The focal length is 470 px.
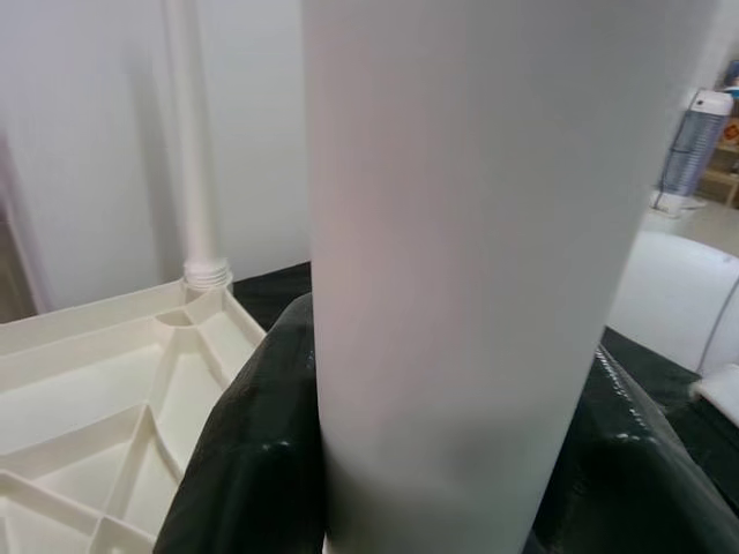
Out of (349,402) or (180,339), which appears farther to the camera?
(180,339)

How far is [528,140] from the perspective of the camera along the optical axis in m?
0.04

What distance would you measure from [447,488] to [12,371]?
1.525 ft

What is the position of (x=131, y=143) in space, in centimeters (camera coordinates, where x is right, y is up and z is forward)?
(-25.2, 14.1, 48.3)

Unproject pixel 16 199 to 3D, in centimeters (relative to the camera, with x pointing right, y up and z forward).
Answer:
(-34.4, 7.8, 44.8)

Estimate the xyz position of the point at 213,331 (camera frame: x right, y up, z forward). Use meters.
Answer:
(-0.152, -0.049, 0.441)

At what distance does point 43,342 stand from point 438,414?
0.46 metres

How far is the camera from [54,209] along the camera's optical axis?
47.0 centimetres

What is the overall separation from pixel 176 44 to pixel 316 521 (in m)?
0.38

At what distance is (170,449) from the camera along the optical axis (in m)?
0.33

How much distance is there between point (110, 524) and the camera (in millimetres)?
291

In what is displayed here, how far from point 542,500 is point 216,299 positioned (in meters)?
0.41

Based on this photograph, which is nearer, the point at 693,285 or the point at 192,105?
the point at 192,105

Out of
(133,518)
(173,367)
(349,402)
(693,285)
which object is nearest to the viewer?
(349,402)

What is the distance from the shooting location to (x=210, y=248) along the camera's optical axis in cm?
41.5

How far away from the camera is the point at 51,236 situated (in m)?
0.48

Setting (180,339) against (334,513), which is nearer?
(334,513)

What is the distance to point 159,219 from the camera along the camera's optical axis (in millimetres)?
532

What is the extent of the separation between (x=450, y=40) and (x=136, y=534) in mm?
338

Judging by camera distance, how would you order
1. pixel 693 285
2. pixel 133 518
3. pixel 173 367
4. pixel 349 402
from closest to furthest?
pixel 349 402
pixel 133 518
pixel 173 367
pixel 693 285

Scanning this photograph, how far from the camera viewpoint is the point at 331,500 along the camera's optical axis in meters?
0.06

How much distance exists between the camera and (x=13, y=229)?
1.487 feet
